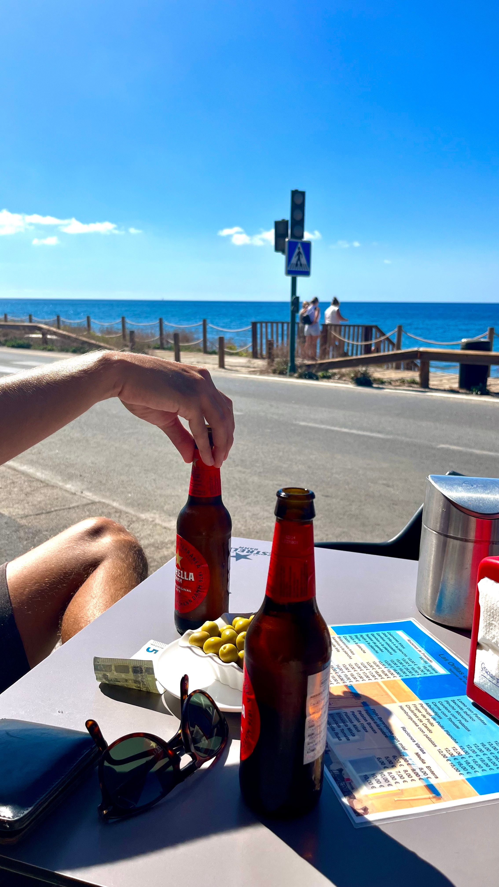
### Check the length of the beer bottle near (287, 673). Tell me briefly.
I'd put the beer bottle near (287, 673) at 21.9 centimetres.

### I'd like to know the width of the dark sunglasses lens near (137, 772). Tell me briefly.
5.0 centimetres

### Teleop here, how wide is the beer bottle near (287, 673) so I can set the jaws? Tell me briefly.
Something like 5.5 centimetres.

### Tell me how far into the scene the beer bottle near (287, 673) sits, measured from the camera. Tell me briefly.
It's about 52.3 centimetres away.

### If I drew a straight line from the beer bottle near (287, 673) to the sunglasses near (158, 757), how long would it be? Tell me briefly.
11.9 centimetres

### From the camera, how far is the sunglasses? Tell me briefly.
56.0 centimetres, roughly.

